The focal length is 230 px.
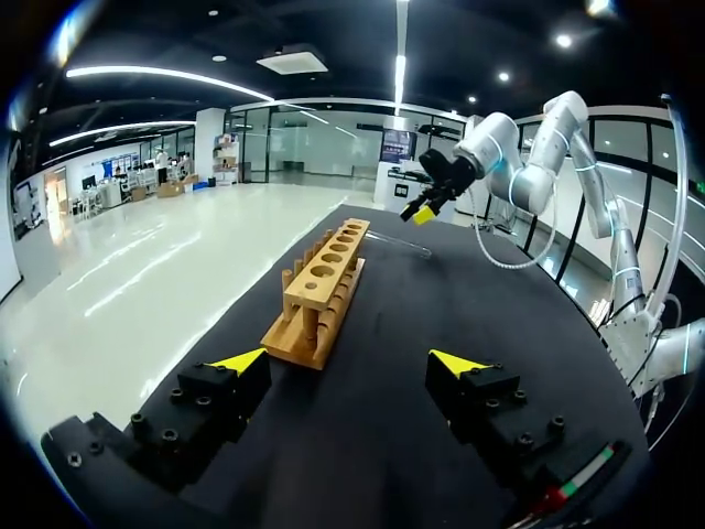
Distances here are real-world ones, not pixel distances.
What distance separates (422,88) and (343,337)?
17.478ft

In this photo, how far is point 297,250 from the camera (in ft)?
1.549

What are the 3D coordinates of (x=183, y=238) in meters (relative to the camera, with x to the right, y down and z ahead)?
(-2.445, -0.425, 2.560)

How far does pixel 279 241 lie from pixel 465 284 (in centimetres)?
262.7

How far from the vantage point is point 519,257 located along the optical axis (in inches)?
24.19

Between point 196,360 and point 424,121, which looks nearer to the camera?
point 196,360

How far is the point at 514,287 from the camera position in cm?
42.5

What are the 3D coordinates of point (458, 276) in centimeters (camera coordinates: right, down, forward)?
(20.6, 1.5, 44.5)

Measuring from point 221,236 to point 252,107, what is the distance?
4.713 meters

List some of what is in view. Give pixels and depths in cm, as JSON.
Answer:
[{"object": "rack", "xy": [322, 291], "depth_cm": 18.9}]

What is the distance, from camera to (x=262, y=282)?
13.70 inches

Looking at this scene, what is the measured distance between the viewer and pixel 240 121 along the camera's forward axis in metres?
5.115

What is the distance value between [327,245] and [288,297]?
0.109 metres

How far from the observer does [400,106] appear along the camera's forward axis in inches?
185.30

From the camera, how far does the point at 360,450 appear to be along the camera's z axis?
14.2 cm

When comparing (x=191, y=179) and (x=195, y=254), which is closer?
(x=195, y=254)

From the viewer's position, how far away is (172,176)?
421.9 centimetres

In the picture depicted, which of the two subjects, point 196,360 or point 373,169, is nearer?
point 196,360
